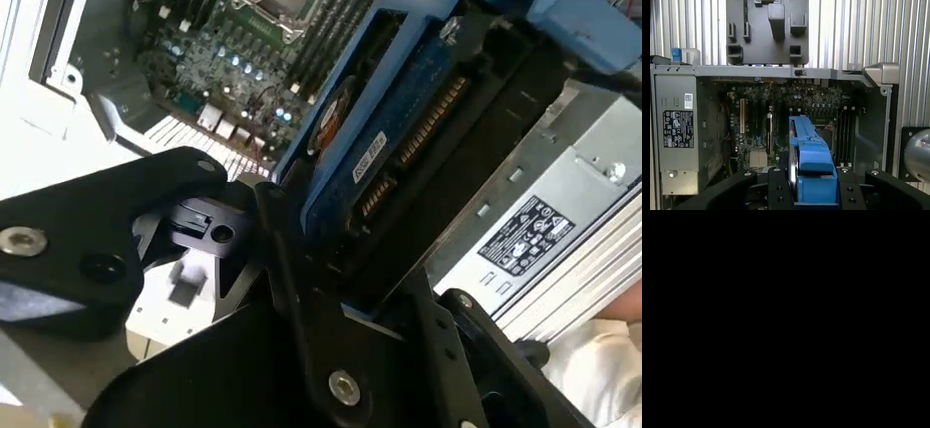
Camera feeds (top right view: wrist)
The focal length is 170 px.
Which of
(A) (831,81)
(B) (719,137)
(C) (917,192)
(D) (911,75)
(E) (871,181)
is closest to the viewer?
(C) (917,192)

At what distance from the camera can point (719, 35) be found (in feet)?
1.435

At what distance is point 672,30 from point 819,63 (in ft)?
1.266

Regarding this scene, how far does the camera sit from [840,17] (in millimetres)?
440

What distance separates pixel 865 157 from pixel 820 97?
0.175 meters

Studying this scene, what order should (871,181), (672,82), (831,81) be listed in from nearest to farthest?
(871,181) → (672,82) → (831,81)

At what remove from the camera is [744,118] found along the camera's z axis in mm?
424

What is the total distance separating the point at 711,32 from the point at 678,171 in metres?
0.332

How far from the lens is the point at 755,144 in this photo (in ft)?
1.451

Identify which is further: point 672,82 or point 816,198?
point 672,82

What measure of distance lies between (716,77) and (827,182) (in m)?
0.260

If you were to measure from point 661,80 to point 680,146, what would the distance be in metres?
0.113

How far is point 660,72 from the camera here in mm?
275

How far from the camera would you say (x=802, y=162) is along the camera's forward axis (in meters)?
0.105

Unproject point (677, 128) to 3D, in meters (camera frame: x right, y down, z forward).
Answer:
(-0.189, 0.035, 0.288)

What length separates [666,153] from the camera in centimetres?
29.1

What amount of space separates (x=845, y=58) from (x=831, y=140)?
0.704 feet

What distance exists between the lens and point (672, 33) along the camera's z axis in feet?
1.426

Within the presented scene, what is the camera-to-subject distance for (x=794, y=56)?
407 millimetres

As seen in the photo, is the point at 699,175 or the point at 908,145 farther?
the point at 908,145

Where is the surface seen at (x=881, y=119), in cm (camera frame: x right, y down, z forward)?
(16.9, 2.3, 31.8)

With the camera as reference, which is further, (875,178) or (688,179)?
(688,179)

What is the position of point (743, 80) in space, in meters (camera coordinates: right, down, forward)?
(-0.089, -0.051, 0.333)
